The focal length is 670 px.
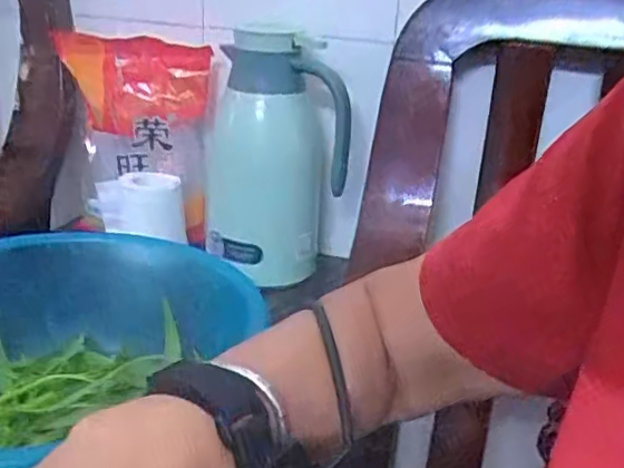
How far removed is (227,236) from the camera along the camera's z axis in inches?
31.80

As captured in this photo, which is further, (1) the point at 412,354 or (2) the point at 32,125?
(2) the point at 32,125

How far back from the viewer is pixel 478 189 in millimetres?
762

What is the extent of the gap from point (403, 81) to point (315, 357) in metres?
0.48

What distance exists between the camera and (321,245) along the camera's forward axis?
87.1 centimetres

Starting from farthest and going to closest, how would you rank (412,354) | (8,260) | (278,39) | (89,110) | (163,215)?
(163,215) > (89,110) > (278,39) > (8,260) > (412,354)

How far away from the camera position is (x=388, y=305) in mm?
364

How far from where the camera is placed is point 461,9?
0.73 m

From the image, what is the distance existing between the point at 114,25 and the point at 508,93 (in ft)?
1.88

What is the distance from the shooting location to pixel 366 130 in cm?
78.8

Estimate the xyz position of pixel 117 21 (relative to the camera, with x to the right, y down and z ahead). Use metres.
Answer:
(-0.281, -0.306, 0.958)

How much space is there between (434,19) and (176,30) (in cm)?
41.0

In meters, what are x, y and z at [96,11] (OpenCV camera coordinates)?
(-0.285, -0.294, 0.878)

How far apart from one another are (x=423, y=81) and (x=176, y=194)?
1.154 feet

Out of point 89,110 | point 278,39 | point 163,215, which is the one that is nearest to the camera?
point 278,39

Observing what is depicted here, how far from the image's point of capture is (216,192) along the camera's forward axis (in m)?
0.88

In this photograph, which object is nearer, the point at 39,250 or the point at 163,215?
the point at 39,250

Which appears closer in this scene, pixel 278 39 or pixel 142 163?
pixel 278 39

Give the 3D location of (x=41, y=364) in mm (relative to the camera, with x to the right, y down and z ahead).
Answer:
(-247, 120, 603)

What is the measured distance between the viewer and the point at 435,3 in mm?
731

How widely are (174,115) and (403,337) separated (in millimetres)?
611

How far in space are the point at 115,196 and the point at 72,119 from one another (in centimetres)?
11.5

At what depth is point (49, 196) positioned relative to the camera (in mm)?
1004
